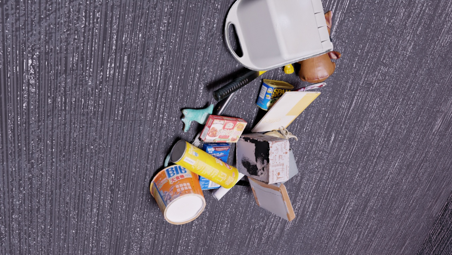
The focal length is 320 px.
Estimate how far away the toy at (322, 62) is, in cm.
97.0
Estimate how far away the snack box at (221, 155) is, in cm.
102.6
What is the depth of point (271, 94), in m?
0.982
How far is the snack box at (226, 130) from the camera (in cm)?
96.0
